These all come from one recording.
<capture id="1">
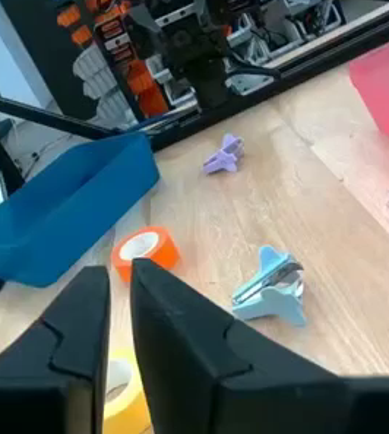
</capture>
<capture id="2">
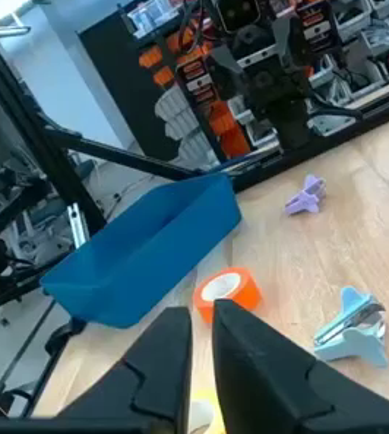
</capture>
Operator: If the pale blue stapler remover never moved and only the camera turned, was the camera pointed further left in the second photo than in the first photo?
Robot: yes
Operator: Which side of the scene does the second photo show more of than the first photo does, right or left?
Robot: left
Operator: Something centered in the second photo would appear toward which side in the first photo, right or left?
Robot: left
